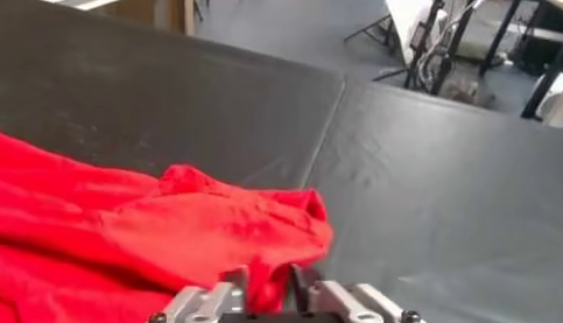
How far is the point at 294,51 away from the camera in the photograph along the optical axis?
3067mm

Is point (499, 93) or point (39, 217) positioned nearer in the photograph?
point (39, 217)

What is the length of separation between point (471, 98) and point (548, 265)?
2.576 metres

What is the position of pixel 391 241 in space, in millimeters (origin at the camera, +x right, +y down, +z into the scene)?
(93, 69, 330)

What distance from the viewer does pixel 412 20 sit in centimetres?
307.9

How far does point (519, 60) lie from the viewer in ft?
11.343

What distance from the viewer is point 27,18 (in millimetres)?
618

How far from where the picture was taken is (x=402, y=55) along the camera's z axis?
3274 millimetres

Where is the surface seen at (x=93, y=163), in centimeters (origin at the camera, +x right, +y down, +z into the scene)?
(-17.9, 0.2, 35.2)

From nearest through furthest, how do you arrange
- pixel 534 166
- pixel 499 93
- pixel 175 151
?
pixel 175 151 < pixel 534 166 < pixel 499 93

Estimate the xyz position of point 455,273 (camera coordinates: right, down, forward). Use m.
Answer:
(0.139, 0.090, 0.314)

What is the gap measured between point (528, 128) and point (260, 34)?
298.9 cm

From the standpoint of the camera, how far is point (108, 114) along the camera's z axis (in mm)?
423

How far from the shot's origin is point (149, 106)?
449mm

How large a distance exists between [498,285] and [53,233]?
335 millimetres

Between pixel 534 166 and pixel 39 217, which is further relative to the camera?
pixel 534 166

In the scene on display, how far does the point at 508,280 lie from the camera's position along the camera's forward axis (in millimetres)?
316

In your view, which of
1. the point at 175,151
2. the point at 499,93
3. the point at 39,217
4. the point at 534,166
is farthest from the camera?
the point at 499,93

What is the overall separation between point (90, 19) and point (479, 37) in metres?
3.710

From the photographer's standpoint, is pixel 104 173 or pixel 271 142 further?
pixel 271 142

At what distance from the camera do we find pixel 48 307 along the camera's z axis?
0.685 feet

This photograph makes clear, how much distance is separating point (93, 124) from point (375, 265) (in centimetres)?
32.0

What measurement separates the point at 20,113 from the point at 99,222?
0.238m
